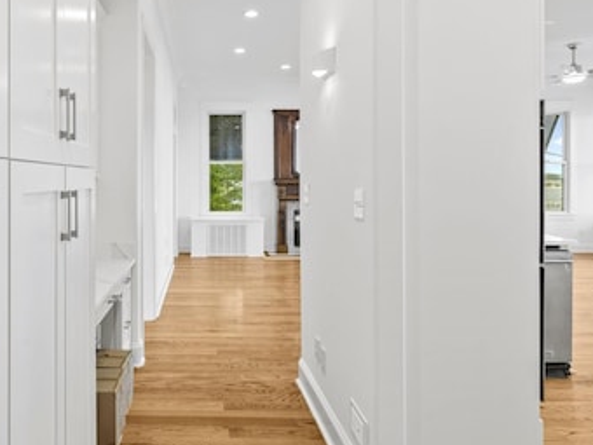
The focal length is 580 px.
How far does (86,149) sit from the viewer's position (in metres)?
1.87

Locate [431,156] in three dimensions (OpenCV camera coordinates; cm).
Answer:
(49, -25, 226)

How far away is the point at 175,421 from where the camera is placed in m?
2.90

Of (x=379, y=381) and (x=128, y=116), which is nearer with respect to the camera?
(x=379, y=381)

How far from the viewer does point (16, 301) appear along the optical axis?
1.16 meters

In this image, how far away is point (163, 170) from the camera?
6038mm

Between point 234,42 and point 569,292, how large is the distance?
14.6 feet

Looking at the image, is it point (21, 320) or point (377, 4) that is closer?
point (21, 320)

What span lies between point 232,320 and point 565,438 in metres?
2.70

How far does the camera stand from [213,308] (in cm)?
551

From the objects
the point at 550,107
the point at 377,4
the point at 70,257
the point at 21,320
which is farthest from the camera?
the point at 550,107

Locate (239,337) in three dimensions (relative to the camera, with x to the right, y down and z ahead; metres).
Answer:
(-0.46, 0.88, 4.52)

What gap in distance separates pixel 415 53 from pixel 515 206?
0.69 m

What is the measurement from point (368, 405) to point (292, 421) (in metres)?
0.93

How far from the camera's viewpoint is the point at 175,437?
273 cm

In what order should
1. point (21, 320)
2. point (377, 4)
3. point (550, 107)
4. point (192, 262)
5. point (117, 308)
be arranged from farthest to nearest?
point (550, 107), point (192, 262), point (117, 308), point (377, 4), point (21, 320)

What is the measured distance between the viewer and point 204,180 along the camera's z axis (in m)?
9.68

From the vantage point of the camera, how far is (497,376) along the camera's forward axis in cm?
236

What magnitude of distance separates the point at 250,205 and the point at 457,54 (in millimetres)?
7776

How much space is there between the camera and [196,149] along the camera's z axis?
963 centimetres

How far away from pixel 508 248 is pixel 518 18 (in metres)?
0.86

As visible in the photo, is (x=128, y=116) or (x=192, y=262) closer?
(x=128, y=116)

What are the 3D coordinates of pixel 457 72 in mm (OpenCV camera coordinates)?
(588, -564, 2240)
